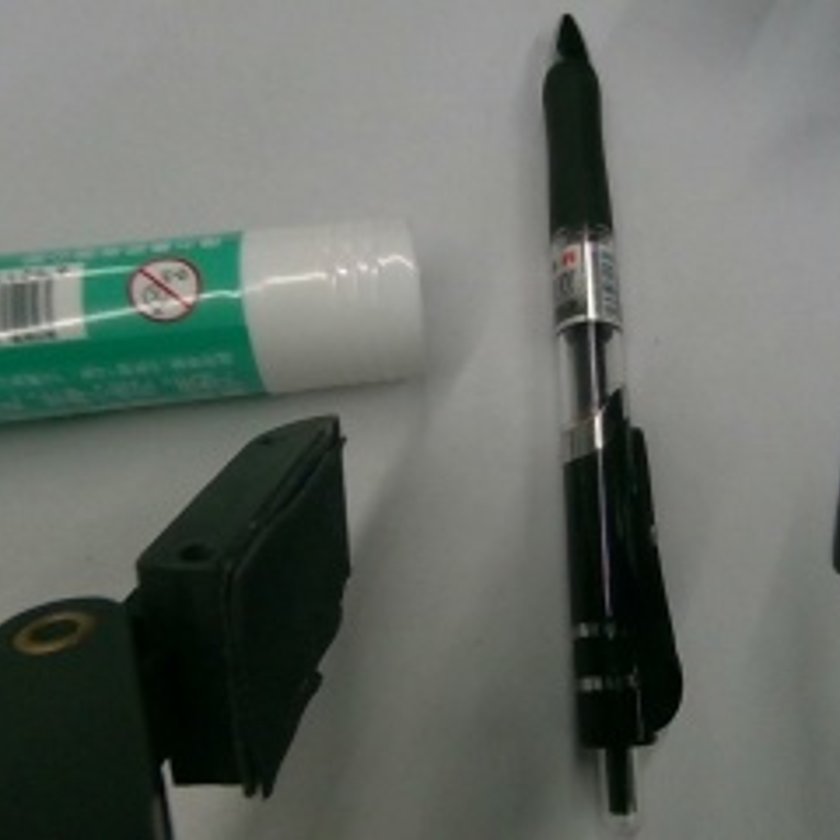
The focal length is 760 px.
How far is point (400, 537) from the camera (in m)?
0.122
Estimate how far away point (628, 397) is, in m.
0.135
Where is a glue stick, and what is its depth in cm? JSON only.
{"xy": [75, 330], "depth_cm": 10.4}
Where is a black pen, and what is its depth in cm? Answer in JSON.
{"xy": [624, 656], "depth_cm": 10.9}
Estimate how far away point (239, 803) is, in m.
0.106
